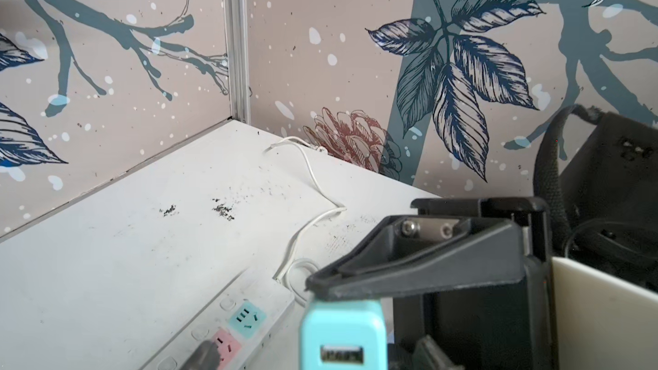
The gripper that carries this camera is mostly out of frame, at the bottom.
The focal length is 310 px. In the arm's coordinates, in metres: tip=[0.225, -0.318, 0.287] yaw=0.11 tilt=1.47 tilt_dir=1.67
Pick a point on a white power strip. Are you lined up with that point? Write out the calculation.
White power strip: at (239, 319)
Spot straight below the gripper: (312, 354)
Gap right in the picture ~ -0.068 m
Gap up in the picture ~ 0.170 m
Picture right, in the arm's axes = (cos(yaw), sin(yaw)) = (cos(0.11), sin(0.11)) = (0.994, 0.110)
Picture up, in the arm's axes = (-sin(yaw), cos(yaw)) = (-0.110, 0.994)
Move = gap right * picture right + gap up * picture up = -0.068 * (0.994, 0.110) + 0.170 * (-0.110, 0.994) = (-0.086, 0.162) m
Goal = tip + move = (0.225, -0.318) + (-0.086, 0.162) = (0.139, -0.156) m
Distance to move = sqrt((-0.086)**2 + 0.162**2) = 0.183 m
Lined up (within 0.02 m)? 0.183 >= 0.02, so no
